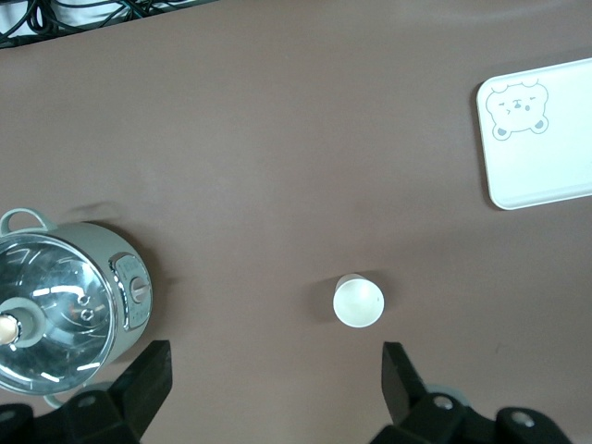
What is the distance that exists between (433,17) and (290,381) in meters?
0.676

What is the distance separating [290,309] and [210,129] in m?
0.345

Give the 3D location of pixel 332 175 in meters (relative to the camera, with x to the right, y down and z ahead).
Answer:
(0.058, -0.087, 0.616)

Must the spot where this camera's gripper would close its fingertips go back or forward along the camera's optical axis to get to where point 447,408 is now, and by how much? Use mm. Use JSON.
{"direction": "back", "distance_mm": 64}

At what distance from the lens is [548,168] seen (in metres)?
0.602

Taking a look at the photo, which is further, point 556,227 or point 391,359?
point 556,227

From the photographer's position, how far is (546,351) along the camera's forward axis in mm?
633

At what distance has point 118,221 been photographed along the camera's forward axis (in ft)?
2.082

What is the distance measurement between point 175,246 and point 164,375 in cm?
51.9

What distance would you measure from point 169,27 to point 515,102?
1.953ft

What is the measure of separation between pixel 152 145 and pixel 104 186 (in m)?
0.112

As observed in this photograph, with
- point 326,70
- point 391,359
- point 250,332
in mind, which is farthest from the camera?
point 250,332

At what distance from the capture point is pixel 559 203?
60.9 cm

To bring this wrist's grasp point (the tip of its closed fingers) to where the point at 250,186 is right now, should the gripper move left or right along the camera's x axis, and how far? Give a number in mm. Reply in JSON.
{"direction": "left", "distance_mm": 74}

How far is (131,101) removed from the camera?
615 mm

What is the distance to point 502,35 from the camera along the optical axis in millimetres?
588

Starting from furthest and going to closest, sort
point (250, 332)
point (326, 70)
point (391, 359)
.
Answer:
point (250, 332) > point (326, 70) > point (391, 359)

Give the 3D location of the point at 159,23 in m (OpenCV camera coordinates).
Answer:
(-0.236, -0.343, 0.602)

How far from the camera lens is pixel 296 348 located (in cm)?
64.6

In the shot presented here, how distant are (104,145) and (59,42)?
18.9 cm

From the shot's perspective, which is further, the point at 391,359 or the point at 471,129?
the point at 471,129

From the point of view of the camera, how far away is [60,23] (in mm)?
604

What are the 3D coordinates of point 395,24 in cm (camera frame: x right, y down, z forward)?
(16.0, -33.5, 59.1)

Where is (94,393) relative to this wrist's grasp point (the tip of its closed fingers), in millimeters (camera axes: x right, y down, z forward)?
(-53, -10, -54)

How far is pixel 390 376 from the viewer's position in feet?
0.444

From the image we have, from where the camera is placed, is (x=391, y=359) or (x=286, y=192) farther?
(x=286, y=192)

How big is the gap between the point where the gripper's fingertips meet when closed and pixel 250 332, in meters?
0.505
